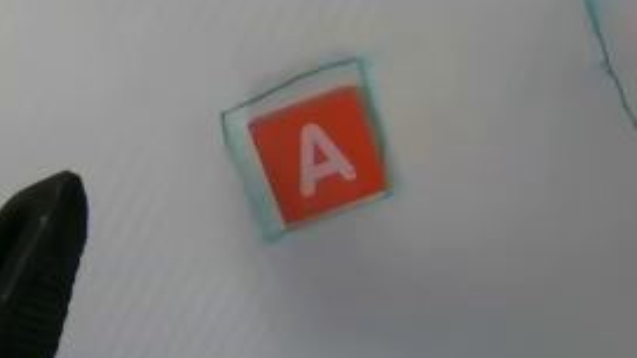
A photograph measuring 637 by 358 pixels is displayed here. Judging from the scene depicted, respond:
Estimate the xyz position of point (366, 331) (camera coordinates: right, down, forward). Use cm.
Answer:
(1.4, 4.6, 22.4)

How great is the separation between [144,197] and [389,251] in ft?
0.238

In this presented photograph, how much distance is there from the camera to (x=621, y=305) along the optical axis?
23.0 cm

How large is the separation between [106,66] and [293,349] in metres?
0.097

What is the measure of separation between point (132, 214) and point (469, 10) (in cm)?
11.0

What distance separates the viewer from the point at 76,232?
4.68 inches

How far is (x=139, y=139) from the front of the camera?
211mm

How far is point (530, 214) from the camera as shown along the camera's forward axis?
0.223 metres

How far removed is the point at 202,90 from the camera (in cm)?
21.1

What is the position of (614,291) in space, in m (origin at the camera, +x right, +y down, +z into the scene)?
(0.090, 0.034, 0.229)

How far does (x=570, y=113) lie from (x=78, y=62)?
0.139m

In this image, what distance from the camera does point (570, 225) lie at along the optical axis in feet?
0.738

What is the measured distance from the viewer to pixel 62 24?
206 millimetres

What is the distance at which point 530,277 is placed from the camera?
8.90 inches

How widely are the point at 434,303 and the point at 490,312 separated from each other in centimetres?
1.8

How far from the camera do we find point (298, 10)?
0.690 ft

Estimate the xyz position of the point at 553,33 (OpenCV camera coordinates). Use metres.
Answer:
(0.066, -0.041, 0.217)

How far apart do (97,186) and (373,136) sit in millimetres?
79
